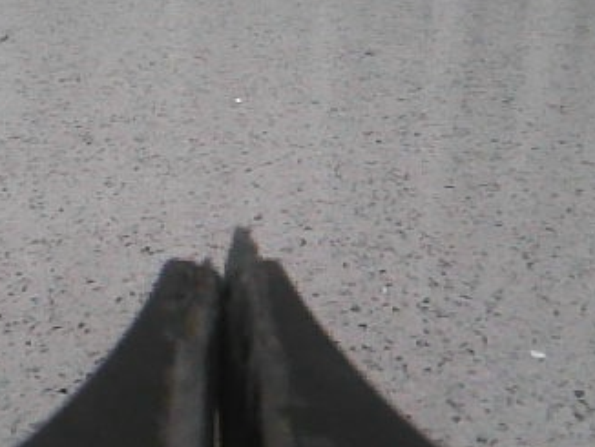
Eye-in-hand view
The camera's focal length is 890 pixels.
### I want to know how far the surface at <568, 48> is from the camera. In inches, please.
17.5 inches.

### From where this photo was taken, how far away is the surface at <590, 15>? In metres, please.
0.492 metres.

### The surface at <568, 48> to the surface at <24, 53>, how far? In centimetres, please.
26.4 centimetres.

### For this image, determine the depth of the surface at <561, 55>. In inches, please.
17.1 inches.

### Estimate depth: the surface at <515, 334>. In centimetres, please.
25.3 centimetres.

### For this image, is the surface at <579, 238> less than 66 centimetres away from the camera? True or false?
True.

